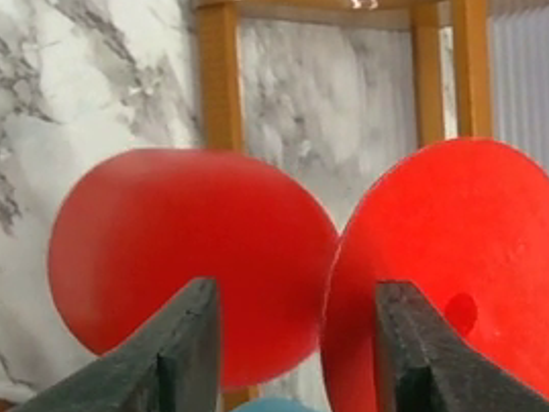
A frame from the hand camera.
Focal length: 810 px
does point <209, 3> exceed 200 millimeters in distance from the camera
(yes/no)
yes
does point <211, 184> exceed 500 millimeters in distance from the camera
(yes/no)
no
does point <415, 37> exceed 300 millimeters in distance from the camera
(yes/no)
yes
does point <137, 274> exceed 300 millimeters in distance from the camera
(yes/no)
no
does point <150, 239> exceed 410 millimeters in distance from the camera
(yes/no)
no
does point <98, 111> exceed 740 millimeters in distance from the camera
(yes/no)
no
